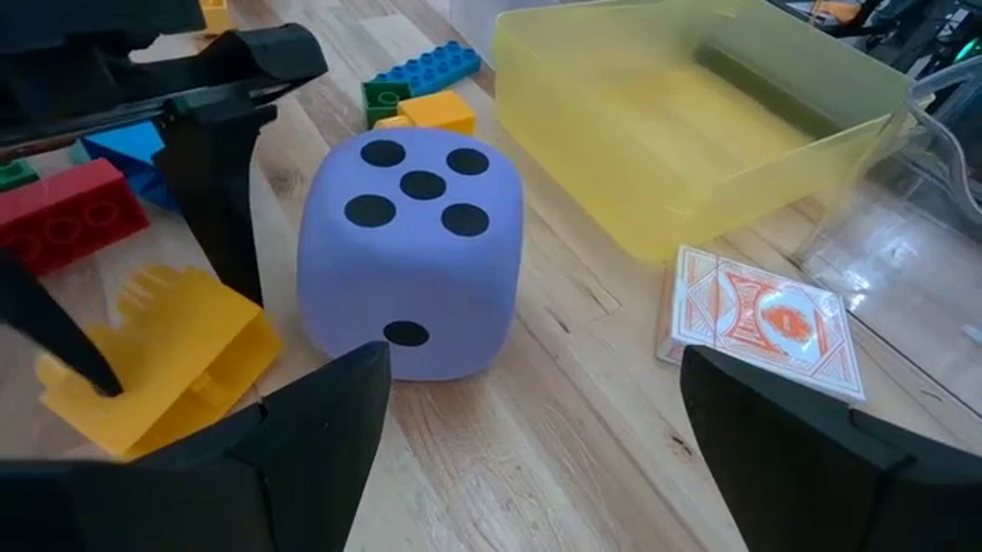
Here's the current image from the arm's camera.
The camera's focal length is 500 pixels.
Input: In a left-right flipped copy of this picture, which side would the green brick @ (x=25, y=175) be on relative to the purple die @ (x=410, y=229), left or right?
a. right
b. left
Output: a
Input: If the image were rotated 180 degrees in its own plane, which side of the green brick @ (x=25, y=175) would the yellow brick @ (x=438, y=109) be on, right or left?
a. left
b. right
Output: a
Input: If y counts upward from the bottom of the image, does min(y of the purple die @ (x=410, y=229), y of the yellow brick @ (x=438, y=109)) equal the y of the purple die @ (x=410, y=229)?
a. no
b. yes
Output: b
